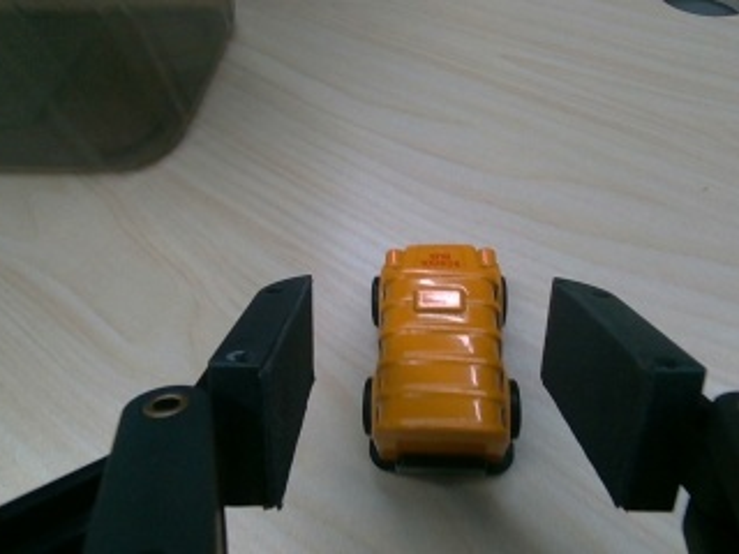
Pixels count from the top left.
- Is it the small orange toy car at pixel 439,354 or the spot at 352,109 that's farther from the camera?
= spot at 352,109
